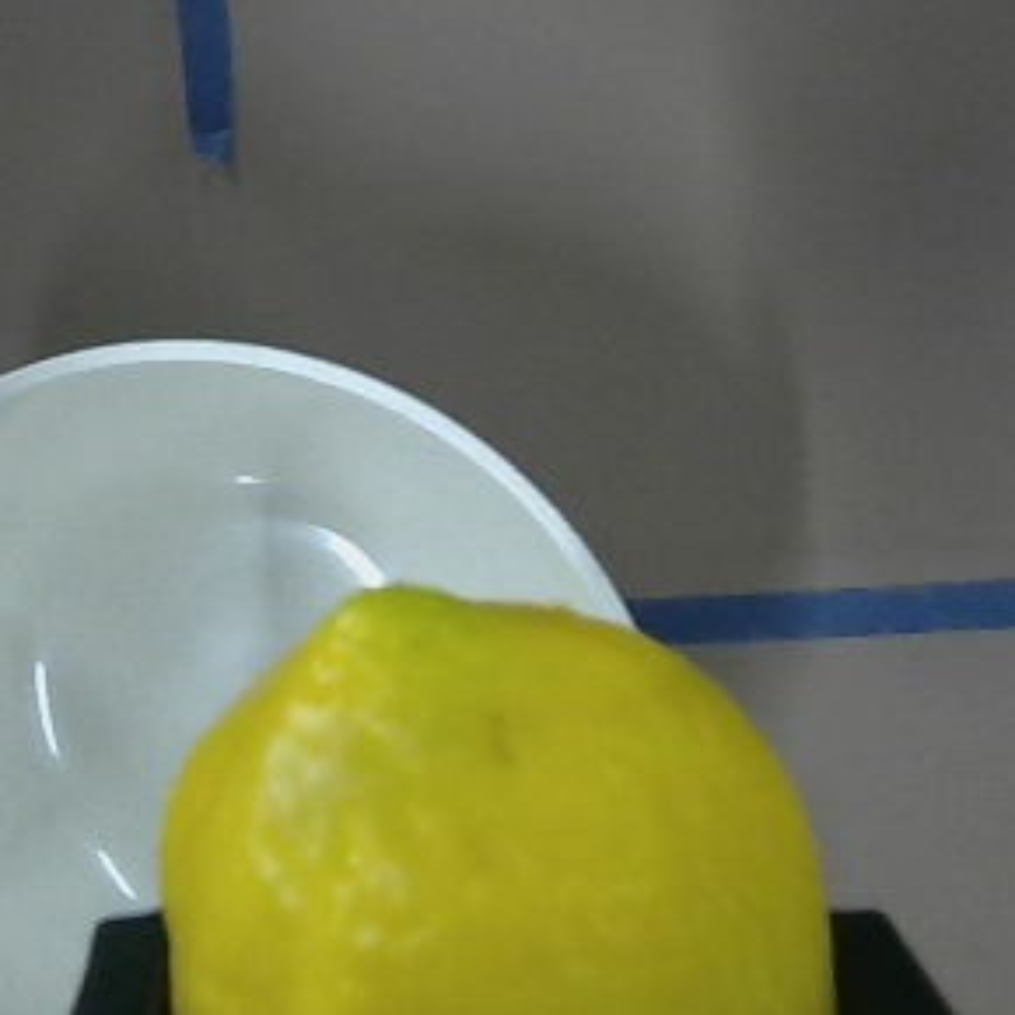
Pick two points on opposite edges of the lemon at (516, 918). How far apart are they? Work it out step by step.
Real size ≈ 5.6 cm
Endpoints: (166, 918), (827, 918)
Size in the image = 827 - 166 = 661 px
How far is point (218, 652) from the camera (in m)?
0.334
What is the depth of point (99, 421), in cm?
29.1
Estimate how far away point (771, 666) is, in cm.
32.1
